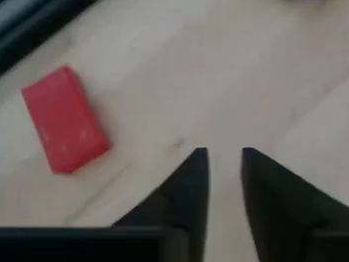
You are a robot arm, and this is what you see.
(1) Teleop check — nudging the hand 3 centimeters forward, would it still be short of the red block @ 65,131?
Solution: yes
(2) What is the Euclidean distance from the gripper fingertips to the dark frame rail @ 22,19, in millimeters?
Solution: 186 millimeters
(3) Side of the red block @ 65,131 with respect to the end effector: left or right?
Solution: left
